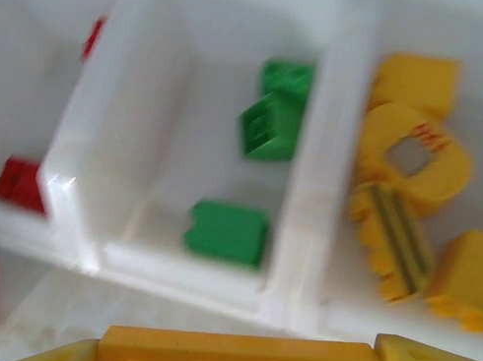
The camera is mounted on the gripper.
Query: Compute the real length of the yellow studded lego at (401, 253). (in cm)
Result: 6.0 cm
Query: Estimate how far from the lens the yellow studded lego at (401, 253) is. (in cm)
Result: 19.3 cm
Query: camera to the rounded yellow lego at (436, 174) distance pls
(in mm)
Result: 200 mm
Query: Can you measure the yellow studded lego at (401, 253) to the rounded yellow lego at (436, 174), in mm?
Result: 46 mm
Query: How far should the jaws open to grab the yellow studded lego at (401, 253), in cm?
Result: 2.6 cm
